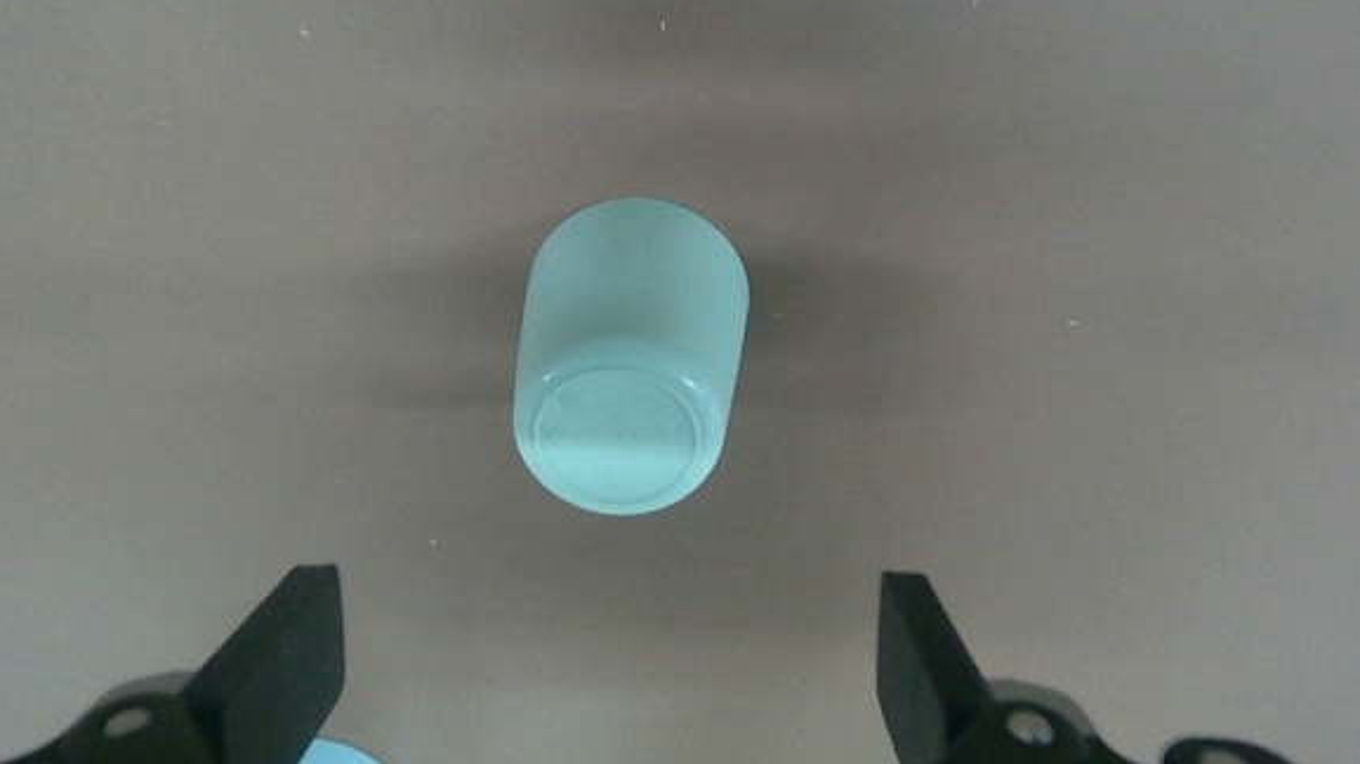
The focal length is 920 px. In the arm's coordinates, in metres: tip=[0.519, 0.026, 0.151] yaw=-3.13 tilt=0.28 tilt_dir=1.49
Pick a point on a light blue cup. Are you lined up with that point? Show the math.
Light blue cup: at (635, 314)
Going straight down, the gripper lands at: (641, 382)
Gap right in the image: about -0.003 m
Gap up in the image: about 0.011 m
Image right, in the arm's axes = (cos(yaw), sin(yaw)) = (cos(-3.13), sin(-3.13)) = (-1.000, -0.012)
Image up, in the arm's axes = (-sin(yaw), cos(yaw)) = (0.012, -1.000)
Move = gap right * image right + gap up * image up = -0.003 * (-1.000, -0.012) + 0.011 * (0.012, -1.000) = (0.003, -0.011) m
Target = tip + move = (0.519, 0.026) + (0.003, -0.011) = (0.522, 0.015) m
Distance to move = sqrt(0.003^2 + (-0.011)^2) = 0.011 m
Lined up (within 0.02 m)? 0.011 < 0.02, so yes
